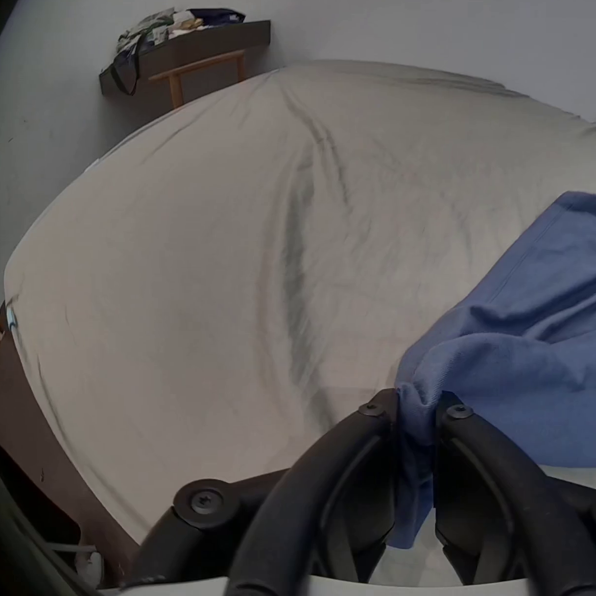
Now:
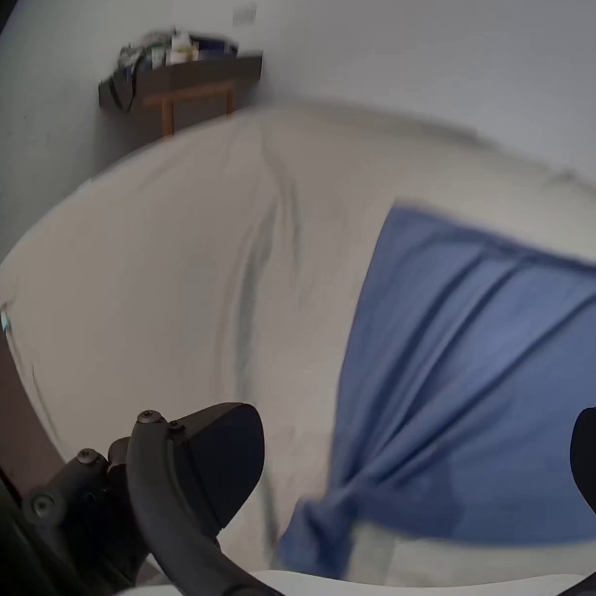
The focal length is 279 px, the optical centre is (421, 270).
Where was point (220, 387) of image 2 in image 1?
[267, 347]
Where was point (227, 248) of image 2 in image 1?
[261, 193]
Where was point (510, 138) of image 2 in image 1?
[538, 88]
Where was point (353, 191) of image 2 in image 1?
[394, 133]
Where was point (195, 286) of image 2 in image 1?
[226, 236]
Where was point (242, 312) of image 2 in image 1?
[288, 259]
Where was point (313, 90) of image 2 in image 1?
[327, 49]
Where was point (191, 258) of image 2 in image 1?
[219, 208]
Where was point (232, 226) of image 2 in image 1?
[264, 172]
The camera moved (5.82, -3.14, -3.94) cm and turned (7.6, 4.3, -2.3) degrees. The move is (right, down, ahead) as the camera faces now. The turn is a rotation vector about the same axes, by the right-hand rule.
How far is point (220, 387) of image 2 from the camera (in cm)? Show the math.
Match in image 1: (267, 347)
Lens distortion: too large to triangulate
Depth ≈ 19.8 cm
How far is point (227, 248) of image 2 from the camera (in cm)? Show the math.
Match in image 1: (261, 193)
Lens distortion: too large to triangulate
Depth ≈ 32.6 cm
